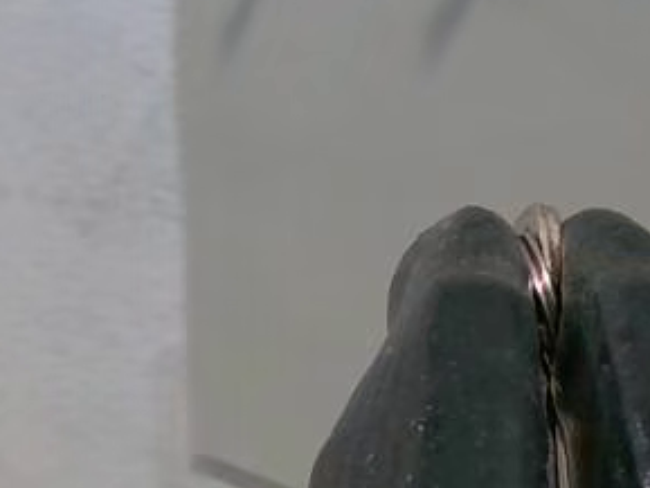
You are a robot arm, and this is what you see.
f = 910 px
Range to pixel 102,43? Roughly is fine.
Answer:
approximately 11 inches
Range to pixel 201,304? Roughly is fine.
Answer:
approximately 11 inches
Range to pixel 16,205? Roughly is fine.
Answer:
approximately 14 inches
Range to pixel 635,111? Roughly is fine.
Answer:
approximately 6 inches
